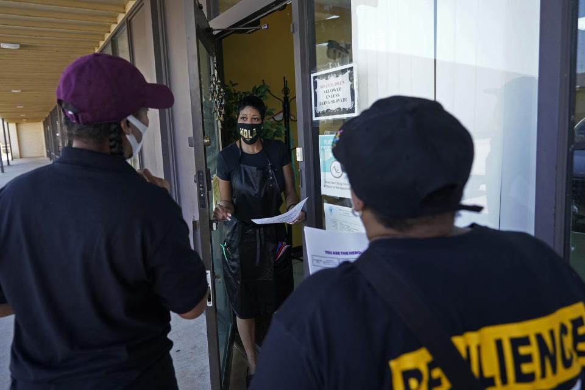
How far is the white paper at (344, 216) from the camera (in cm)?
221.1
